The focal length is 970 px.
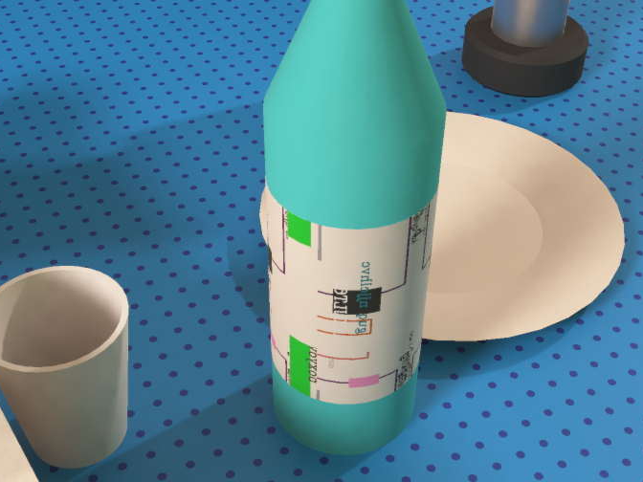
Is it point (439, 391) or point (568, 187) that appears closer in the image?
point (439, 391)

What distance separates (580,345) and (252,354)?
188mm

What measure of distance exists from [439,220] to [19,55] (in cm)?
38.4

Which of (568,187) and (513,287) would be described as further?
(568,187)

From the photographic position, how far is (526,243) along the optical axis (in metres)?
0.615

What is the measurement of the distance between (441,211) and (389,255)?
236 millimetres

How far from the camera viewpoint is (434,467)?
0.488 m

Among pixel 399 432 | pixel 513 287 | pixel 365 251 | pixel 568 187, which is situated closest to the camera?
pixel 365 251

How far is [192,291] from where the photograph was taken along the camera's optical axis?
0.584 m

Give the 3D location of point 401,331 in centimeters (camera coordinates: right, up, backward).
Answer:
(3.7, -4.2, -44.7)

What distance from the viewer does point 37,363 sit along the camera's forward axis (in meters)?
0.496

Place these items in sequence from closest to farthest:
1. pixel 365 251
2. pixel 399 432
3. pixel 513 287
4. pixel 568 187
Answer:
pixel 365 251 < pixel 399 432 < pixel 513 287 < pixel 568 187

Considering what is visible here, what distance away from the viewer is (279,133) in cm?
38.4

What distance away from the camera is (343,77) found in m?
0.364

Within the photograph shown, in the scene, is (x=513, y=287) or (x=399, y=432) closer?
(x=399, y=432)

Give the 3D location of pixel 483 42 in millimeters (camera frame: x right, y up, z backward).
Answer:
(126, 154, -749)

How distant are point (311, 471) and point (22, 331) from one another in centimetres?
15.9

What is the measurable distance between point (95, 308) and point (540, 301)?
25.2cm

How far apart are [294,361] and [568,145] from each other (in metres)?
0.336

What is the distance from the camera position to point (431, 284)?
58.5 centimetres

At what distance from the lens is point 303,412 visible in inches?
18.95

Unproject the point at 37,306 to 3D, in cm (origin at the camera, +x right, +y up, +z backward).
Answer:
(-13.9, -3.2, -48.2)

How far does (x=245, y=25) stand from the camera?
0.837 m
